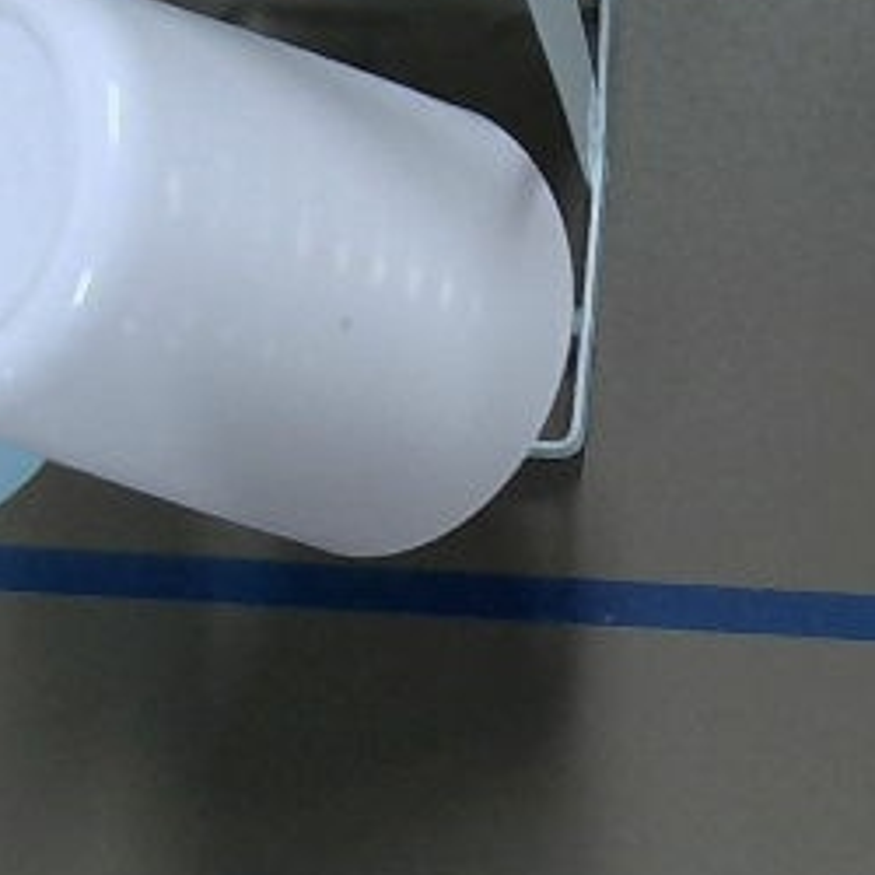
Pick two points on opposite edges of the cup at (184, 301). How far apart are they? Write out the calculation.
True size ≈ 6.2 cm
Edge pixels: (121, 482), (276, 43)
Size in pixels = sqrt((276 - 121)^2 + (482 - 43)^2) = 466 px
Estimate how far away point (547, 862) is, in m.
0.34
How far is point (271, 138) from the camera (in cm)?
20.3
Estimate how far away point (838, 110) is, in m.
0.35
